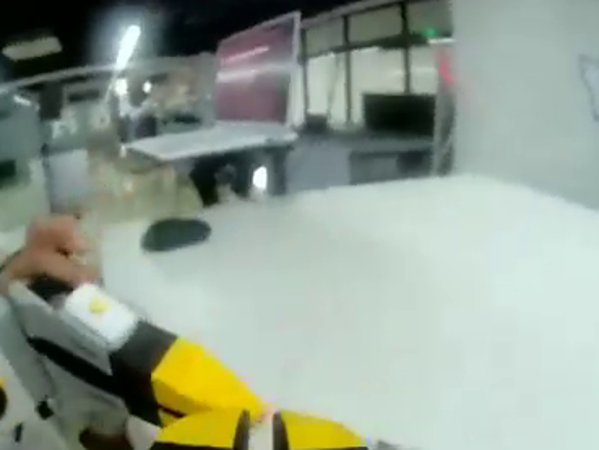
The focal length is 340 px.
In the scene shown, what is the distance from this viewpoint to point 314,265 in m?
0.41

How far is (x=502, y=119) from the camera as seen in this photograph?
2.27m

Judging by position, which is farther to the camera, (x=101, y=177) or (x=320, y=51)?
(x=320, y=51)

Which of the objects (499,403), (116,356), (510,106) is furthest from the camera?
(510,106)

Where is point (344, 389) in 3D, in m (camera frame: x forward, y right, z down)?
(0.222, 0.035, 0.114)

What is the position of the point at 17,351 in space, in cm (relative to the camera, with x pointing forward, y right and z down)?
(11.3, -13.1, 5.8)

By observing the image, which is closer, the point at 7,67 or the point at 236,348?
the point at 236,348

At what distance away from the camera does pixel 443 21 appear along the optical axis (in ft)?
9.79

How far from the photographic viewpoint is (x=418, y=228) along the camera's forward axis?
55.4cm

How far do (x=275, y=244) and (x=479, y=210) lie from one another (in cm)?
48.6

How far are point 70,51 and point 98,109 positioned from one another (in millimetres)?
936

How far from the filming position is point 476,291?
0.35 m

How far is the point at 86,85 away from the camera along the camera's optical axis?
3.62 meters

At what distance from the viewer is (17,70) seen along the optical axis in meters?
2.90

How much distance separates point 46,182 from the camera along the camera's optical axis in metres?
2.68

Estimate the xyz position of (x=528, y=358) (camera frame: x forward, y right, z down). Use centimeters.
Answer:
(24.0, 20.8, 11.0)

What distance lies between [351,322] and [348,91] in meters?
4.41

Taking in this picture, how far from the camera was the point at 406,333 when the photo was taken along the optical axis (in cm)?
28.6

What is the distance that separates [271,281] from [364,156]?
2.14 meters

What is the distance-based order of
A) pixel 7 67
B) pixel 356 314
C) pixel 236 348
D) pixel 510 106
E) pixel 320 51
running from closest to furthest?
pixel 236 348 → pixel 356 314 → pixel 510 106 → pixel 7 67 → pixel 320 51

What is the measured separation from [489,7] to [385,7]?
1.73 metres

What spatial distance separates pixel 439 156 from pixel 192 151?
2.59 meters
